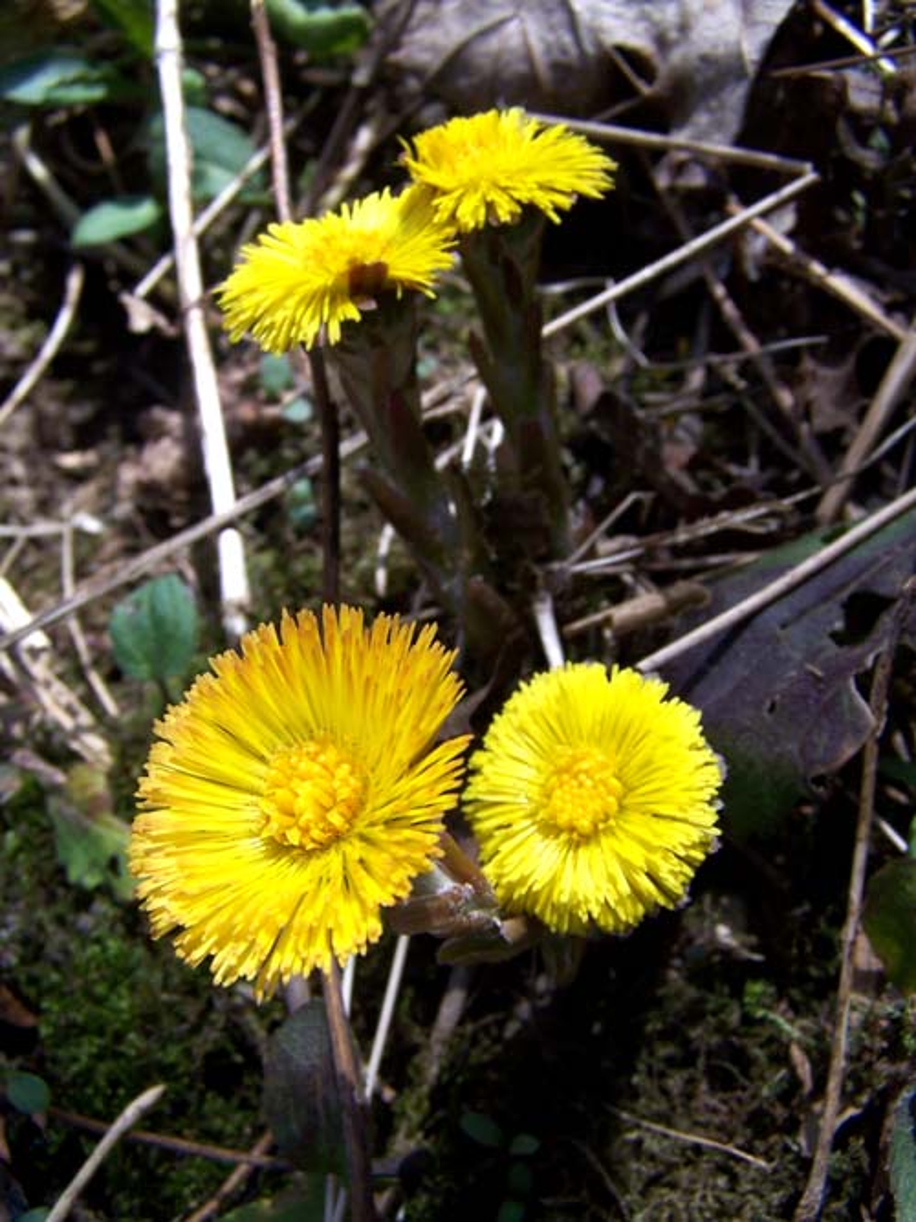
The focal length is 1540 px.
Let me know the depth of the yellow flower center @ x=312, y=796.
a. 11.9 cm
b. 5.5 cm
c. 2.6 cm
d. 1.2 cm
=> a.
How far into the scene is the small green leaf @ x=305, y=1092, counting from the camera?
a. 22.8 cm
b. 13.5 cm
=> b.
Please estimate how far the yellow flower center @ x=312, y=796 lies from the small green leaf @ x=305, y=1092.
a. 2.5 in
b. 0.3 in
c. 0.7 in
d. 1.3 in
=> d.
